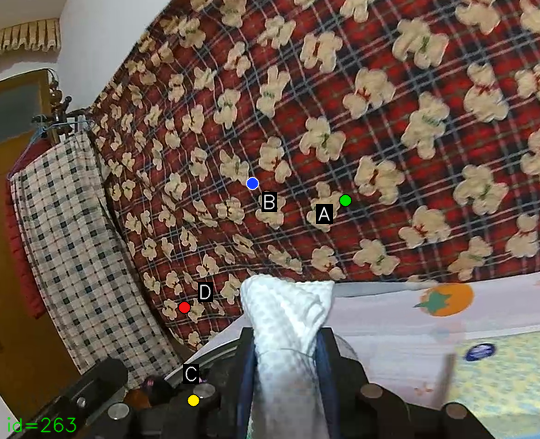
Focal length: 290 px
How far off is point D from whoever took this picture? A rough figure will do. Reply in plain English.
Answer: Close to 858 millimetres.
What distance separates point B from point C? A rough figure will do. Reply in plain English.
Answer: It's about 469 millimetres.
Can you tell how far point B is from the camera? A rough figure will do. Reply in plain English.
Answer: About 522 millimetres.
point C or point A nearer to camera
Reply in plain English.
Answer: Point C is nearer.
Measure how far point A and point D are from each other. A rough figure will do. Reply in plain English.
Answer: Roughly 660 millimetres in a straight line.
